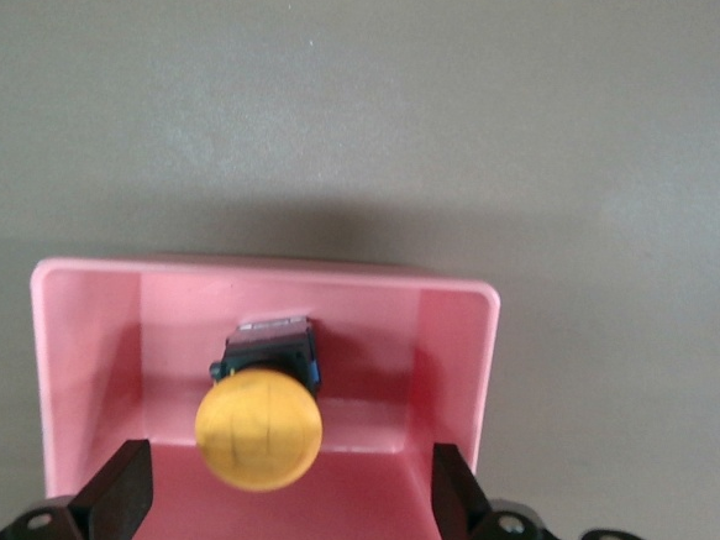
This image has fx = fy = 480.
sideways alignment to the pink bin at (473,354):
0.060 m to the right
